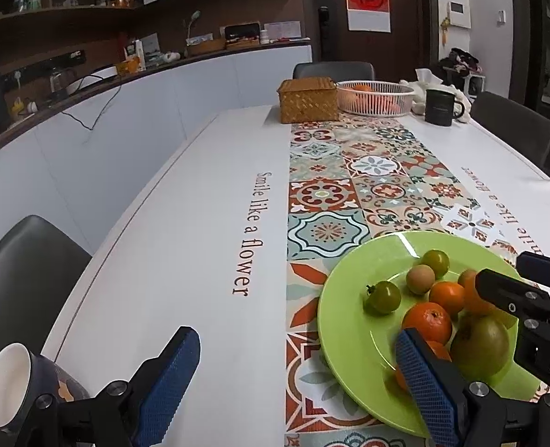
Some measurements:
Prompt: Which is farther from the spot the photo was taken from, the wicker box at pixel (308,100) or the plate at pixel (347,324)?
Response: The wicker box.

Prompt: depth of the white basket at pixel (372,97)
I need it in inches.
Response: 28.2in.

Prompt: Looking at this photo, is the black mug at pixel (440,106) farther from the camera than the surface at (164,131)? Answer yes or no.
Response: No.

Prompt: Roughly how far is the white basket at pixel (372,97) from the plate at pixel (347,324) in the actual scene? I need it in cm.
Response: 69.9cm.

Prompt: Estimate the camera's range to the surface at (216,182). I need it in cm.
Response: 49.6cm.

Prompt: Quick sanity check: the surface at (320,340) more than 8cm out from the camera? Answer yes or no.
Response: Yes.

